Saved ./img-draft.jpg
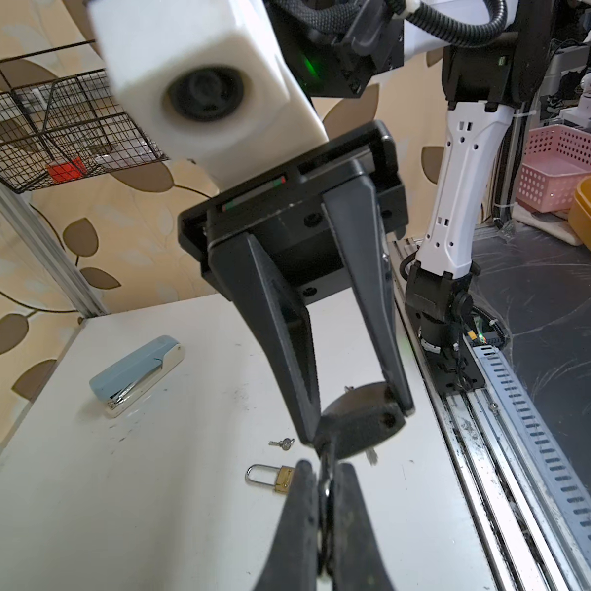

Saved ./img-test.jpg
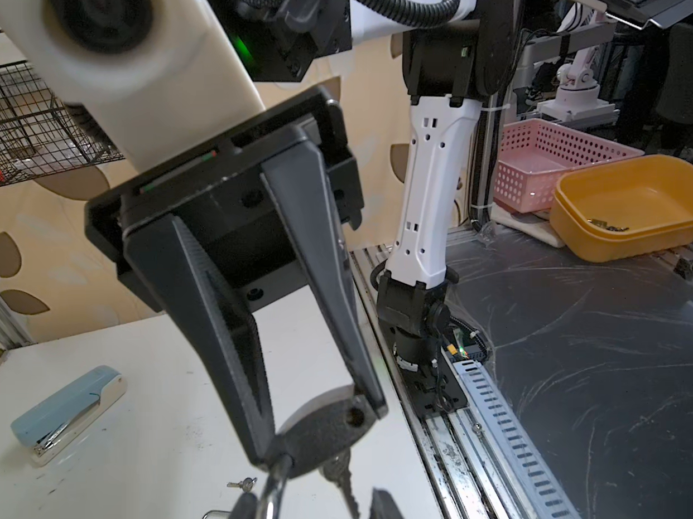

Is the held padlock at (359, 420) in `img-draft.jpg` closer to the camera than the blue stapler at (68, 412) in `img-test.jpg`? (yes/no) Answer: Yes.
